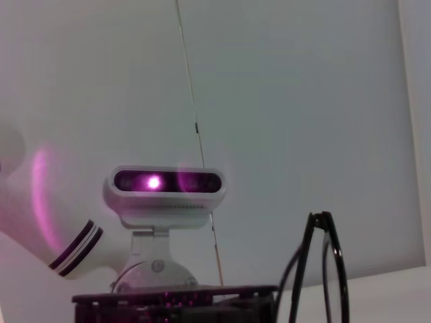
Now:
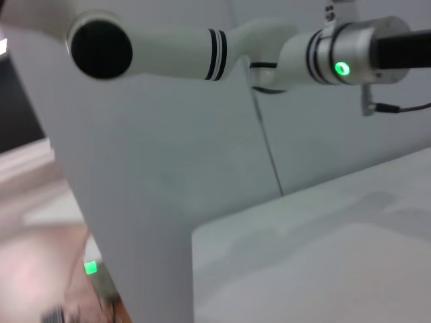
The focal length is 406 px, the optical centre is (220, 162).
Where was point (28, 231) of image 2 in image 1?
out of view
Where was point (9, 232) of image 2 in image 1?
out of view
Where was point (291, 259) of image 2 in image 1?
out of view
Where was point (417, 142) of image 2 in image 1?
[372, 269]
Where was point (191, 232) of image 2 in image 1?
out of view
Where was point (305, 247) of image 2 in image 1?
out of view
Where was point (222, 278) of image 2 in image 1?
out of view
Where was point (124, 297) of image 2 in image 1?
out of view
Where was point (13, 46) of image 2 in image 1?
out of view
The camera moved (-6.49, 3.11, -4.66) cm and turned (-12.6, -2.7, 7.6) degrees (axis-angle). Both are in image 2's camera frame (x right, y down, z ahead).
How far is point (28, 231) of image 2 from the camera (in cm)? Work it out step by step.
In image 1: out of view, so can't triangulate
Depth: about 216.0 cm
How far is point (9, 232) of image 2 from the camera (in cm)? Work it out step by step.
In image 1: out of view, so can't triangulate
Depth: about 215.9 cm
